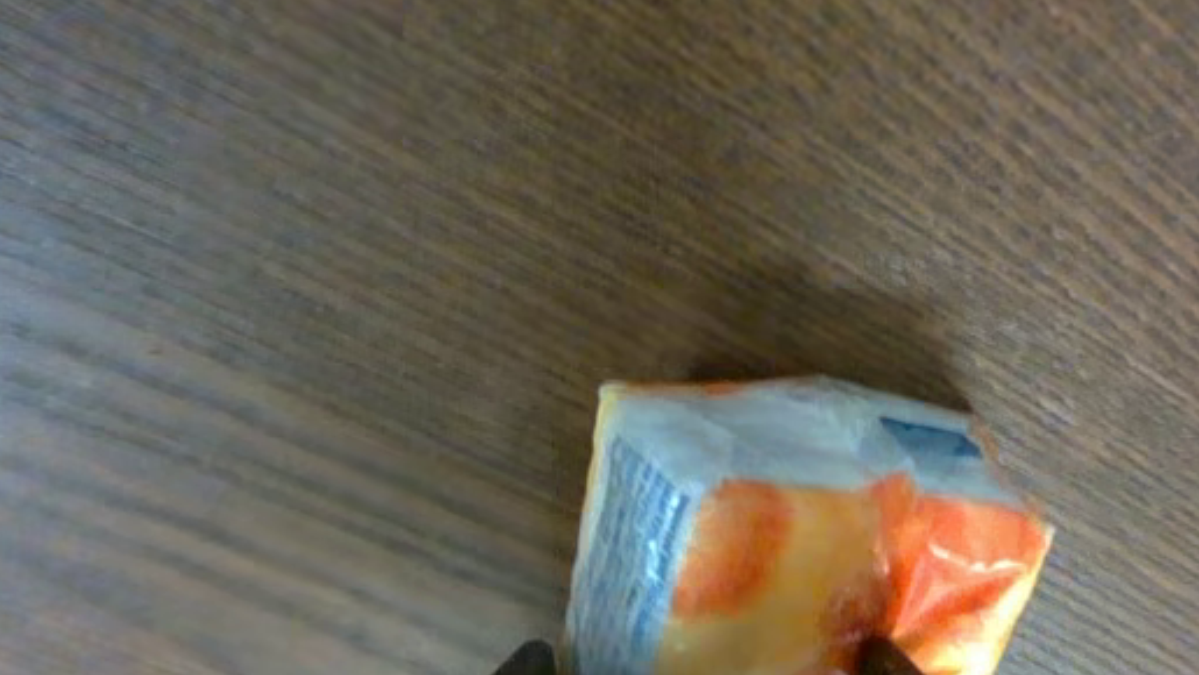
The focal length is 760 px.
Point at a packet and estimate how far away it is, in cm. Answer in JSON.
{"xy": [806, 524], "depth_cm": 7.4}
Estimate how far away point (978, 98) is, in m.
0.089
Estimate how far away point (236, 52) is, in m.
0.079
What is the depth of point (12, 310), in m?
0.084
